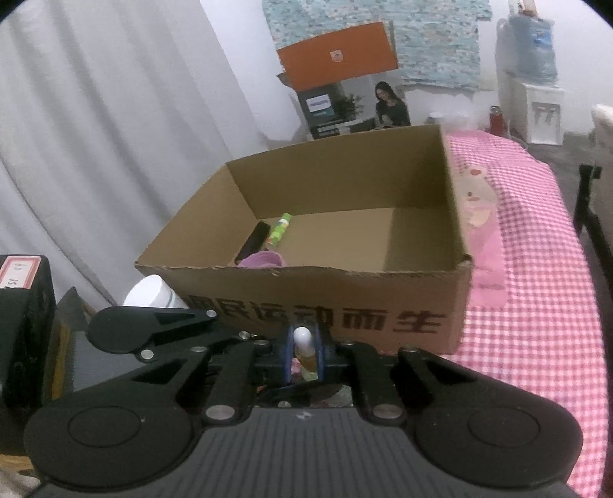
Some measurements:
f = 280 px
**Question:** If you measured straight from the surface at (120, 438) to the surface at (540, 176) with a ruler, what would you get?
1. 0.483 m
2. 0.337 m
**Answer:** 1. 0.483 m

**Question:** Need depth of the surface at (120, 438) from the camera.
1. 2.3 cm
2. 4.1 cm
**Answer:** 2. 4.1 cm

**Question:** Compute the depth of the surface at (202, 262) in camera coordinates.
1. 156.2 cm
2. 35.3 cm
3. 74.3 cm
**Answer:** 2. 35.3 cm

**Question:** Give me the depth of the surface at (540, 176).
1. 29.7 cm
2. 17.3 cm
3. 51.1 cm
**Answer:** 1. 29.7 cm

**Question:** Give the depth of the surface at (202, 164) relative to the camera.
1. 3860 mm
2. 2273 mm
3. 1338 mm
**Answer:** 3. 1338 mm

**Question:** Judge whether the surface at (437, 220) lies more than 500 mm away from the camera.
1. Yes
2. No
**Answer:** 2. No

